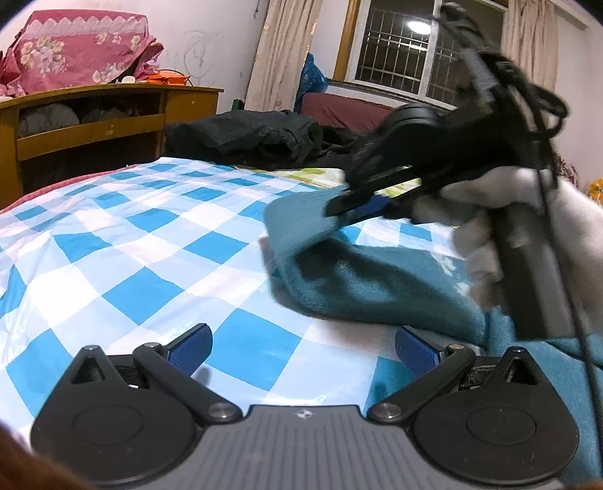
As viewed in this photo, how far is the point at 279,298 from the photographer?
0.232 m

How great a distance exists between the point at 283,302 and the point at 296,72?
2.193 meters

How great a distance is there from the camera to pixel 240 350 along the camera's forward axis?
17.8 centimetres

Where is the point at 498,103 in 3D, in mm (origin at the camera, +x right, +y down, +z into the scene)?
(102, -84, 104)

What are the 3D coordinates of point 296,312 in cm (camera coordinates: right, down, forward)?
(-0.7, 3.9, 22.0)

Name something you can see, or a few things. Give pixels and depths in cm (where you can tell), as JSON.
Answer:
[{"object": "pink floral cloth", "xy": [79, 53]}, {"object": "teal fleece garment", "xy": [381, 283], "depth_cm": 24.1}, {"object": "blue-and-white checked cover", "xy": [151, 241], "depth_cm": 27.7}, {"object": "barred window", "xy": [407, 49]}]

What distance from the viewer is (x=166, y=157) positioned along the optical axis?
62.0cm

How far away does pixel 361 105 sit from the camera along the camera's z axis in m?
1.856

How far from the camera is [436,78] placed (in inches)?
69.90

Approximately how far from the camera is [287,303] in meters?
0.227

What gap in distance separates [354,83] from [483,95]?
2290 millimetres

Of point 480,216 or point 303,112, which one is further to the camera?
point 303,112

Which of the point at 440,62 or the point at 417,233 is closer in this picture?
the point at 417,233

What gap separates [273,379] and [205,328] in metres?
0.060

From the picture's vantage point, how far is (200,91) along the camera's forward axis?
104.5 cm

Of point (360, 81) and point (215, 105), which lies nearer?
point (215, 105)

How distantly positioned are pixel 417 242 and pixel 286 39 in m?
2.168

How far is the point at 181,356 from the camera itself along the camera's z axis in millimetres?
104
